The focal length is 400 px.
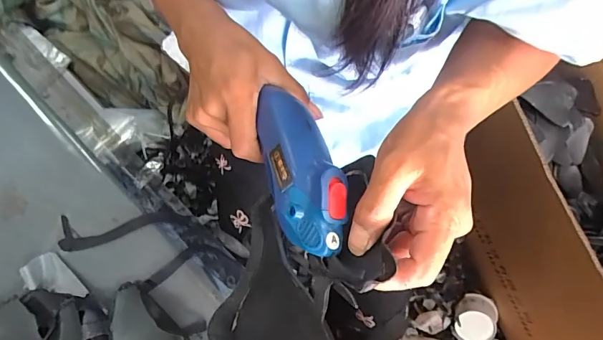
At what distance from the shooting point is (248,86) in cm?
28.8

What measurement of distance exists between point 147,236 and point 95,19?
106.9 cm

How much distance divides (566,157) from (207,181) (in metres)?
0.847

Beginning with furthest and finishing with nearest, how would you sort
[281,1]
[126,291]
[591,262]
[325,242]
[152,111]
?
[152,111]
[591,262]
[126,291]
[281,1]
[325,242]

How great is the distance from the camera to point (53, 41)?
3.884 feet

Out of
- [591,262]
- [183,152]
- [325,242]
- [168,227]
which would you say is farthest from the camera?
[183,152]

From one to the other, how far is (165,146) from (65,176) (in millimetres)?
737

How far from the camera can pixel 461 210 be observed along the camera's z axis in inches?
8.83

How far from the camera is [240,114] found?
28.4 centimetres

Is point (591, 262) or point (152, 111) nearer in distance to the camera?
point (591, 262)

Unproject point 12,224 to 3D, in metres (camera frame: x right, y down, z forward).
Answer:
(-0.280, 0.053, 0.391)

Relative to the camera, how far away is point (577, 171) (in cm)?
87.8

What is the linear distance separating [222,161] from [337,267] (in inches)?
12.98

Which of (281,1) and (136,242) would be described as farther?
(136,242)

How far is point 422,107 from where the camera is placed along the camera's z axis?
259mm

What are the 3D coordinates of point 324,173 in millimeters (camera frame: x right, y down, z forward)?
(14, 2, 240)

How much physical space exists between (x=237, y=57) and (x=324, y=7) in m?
0.078

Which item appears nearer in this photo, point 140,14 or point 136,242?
point 136,242

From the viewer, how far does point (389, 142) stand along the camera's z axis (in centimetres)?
24.6

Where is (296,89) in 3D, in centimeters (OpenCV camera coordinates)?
(-0.4, -6.2, 31.2)

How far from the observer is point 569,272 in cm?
66.3

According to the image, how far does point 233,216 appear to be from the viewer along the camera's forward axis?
1.784ft

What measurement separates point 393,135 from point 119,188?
0.291 meters
